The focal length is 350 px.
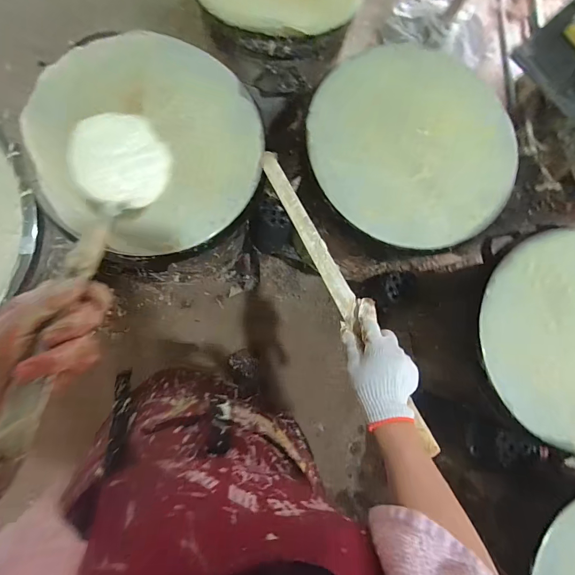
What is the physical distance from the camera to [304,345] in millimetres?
1408

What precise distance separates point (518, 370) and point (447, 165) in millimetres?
384

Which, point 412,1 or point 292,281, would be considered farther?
point 412,1

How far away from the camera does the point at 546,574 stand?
24.02 inches

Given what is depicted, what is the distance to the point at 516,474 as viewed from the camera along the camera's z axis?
0.74 metres

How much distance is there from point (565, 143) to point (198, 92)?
31.44 inches

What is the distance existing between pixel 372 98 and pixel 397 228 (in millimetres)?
245

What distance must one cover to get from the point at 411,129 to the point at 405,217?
16.8cm

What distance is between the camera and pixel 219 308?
1.36 m

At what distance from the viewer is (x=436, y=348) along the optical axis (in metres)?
0.93

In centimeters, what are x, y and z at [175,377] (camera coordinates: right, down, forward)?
(-23.0, 18.4, 71.6)

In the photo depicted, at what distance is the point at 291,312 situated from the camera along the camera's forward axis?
4.618ft

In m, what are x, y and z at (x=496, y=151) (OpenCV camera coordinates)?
(0.373, -0.244, 0.635)

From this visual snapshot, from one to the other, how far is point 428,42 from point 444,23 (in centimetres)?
9.1

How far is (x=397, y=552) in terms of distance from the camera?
0.794 ft

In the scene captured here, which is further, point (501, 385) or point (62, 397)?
point (62, 397)

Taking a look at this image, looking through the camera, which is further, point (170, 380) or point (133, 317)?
point (133, 317)

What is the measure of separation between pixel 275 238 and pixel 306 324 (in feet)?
1.45

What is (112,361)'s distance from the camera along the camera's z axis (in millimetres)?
1251

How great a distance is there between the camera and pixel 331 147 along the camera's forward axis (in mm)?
622

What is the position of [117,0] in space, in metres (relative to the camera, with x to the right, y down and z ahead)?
(-0.751, -1.265, 1.511)

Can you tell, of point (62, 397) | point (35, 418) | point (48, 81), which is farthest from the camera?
point (62, 397)

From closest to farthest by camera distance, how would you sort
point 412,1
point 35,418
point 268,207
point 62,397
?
point 35,418
point 268,207
point 62,397
point 412,1
